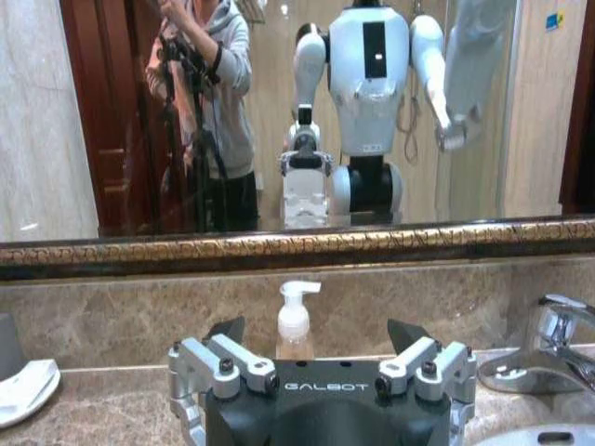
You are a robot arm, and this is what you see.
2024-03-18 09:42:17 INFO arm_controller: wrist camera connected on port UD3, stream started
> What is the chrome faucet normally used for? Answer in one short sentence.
It is used to turn on and control the flow of water into the sink.
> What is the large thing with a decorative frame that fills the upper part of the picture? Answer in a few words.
A wall mirror
> What's the range from the camera to the soap bottle near (295, 321)? [metres]
0.348m
> Who's closer to the camera, pixel (27, 313) or pixel (565, 55)?
Pixel (27, 313)
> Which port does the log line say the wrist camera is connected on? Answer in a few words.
Port UD3
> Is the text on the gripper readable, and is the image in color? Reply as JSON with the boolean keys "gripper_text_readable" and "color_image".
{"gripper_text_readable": true, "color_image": true}
